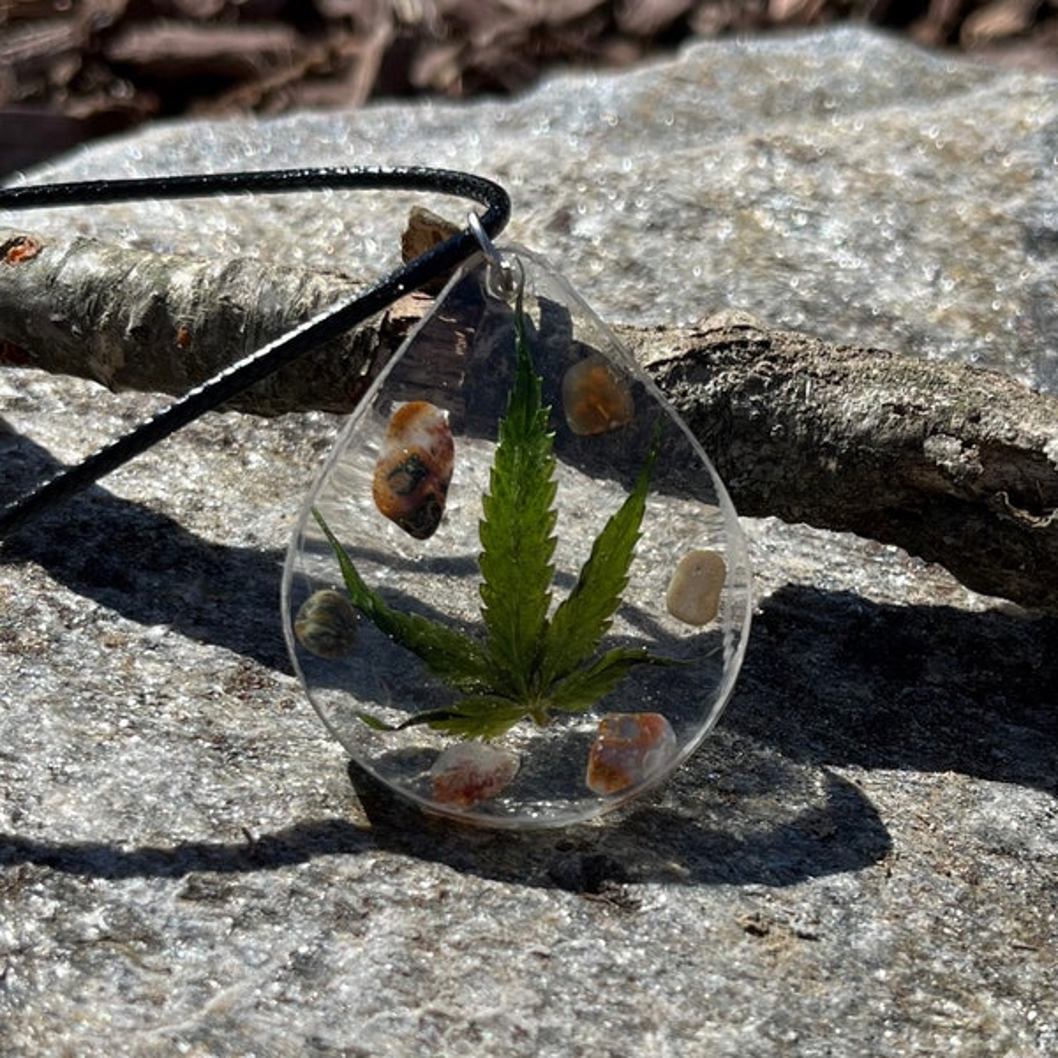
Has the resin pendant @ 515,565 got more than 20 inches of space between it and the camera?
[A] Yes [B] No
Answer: [B]
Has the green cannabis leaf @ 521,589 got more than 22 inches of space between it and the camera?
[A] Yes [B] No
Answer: [B]
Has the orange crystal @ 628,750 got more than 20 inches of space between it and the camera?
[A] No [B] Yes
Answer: [A]
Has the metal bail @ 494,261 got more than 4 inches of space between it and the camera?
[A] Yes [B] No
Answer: [A]
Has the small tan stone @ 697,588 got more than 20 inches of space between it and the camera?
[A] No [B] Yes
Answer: [A]
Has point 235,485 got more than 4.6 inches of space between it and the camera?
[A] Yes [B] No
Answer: [A]
